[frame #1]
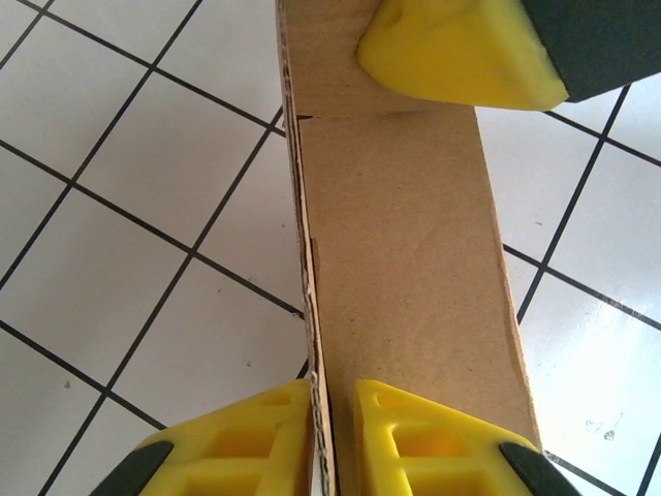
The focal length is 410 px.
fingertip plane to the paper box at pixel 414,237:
2.5 cm
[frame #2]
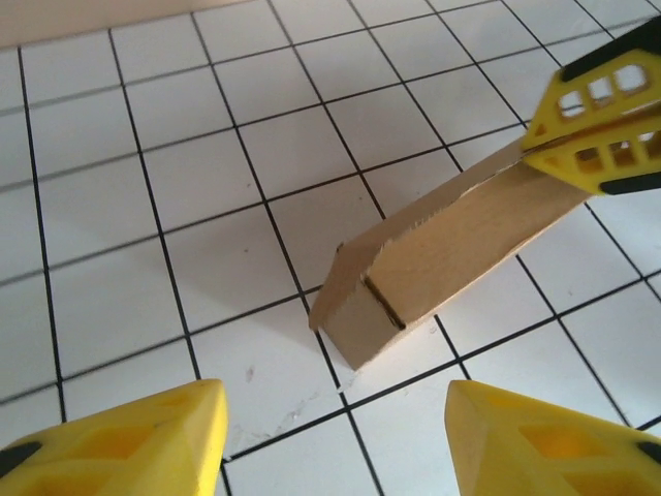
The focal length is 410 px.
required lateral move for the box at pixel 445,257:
Right
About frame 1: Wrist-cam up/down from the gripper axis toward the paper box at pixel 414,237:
Up
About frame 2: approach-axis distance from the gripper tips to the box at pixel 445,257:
11.2 cm
